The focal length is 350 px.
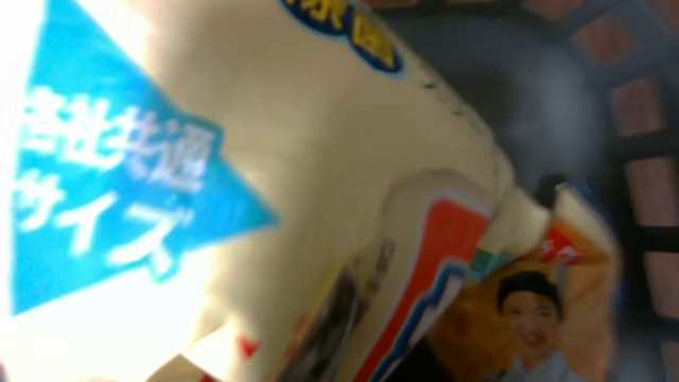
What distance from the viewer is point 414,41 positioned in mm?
138

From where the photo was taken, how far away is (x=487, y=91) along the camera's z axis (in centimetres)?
14.3

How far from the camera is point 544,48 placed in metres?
0.141

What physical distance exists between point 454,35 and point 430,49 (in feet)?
0.040

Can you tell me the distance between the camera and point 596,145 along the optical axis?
0.142 metres

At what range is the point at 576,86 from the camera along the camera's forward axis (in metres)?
0.142

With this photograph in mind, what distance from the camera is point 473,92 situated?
142 millimetres

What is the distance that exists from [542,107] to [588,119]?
0.74 inches

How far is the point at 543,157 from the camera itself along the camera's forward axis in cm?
14.6

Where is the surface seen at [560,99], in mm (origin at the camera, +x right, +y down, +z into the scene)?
(92, -39, 144)

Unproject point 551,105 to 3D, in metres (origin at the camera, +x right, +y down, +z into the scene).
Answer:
(0.089, -0.037, 0.144)

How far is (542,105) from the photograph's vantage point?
0.145 meters

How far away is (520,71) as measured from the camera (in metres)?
0.144

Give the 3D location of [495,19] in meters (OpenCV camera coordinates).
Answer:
(0.064, -0.071, 0.140)

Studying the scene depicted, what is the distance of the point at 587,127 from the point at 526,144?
0.085ft
